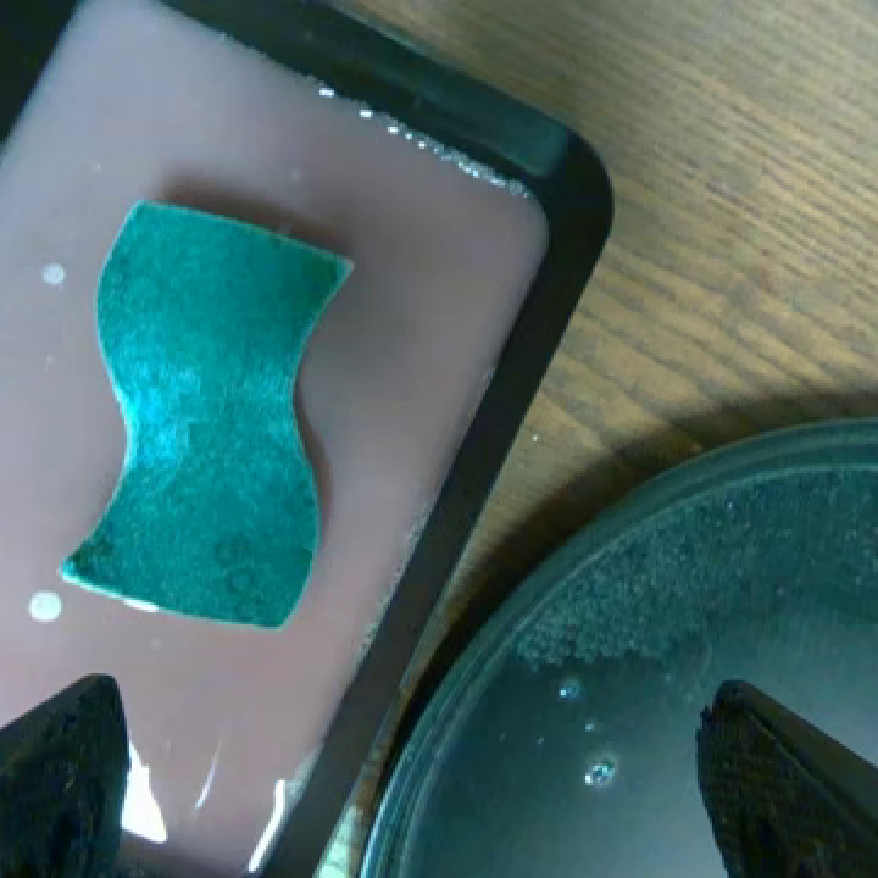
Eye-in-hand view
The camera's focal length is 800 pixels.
the green sponge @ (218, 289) offset left or right of the fingertips (cm; count left as positive)	5.6
the green sponge forward separation from the gripper tips along the tool axis (cm)	15.0
the green sponge height off gripper centerline, wrist view (cm; count down as positive)	-1.2
